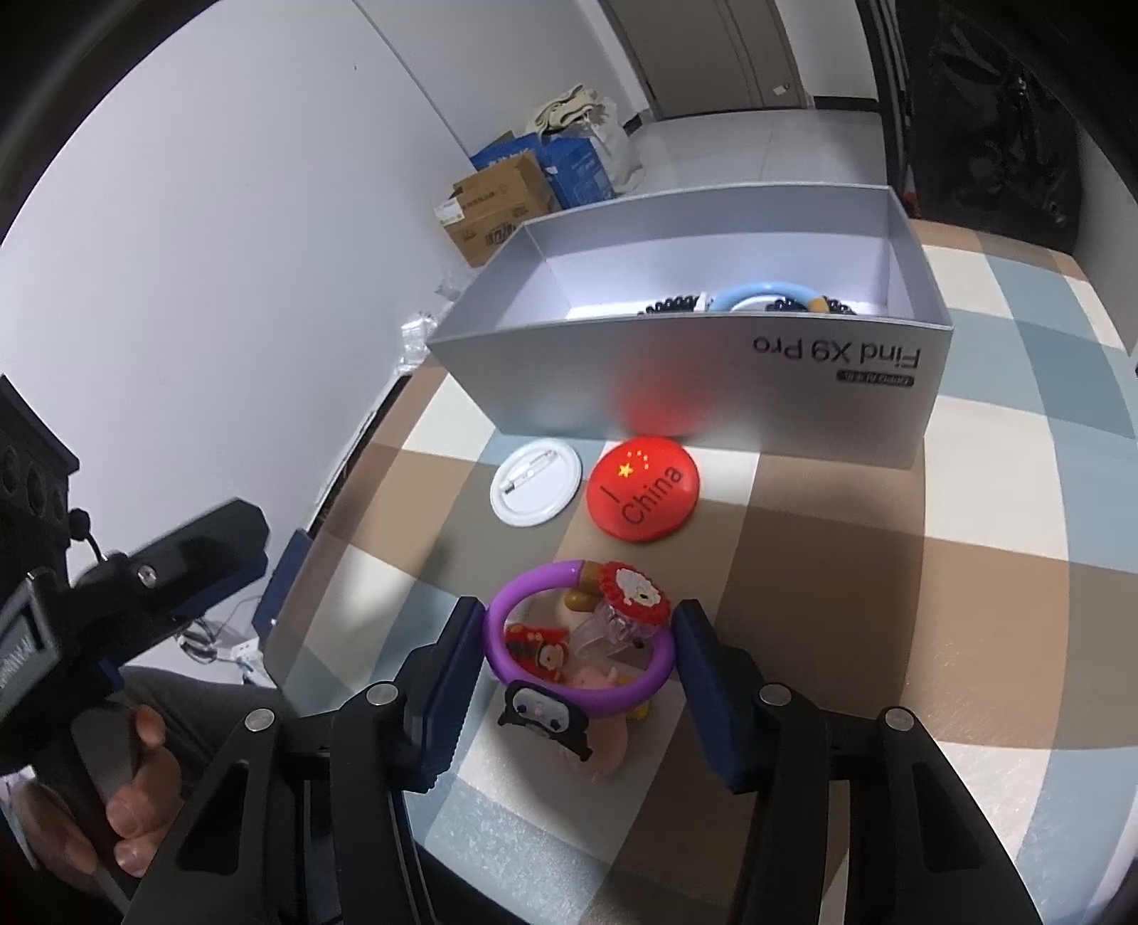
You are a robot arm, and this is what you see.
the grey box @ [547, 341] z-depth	5.5 inches.
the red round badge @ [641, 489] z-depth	6.1 inches.
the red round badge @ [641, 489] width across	1.6 inches.
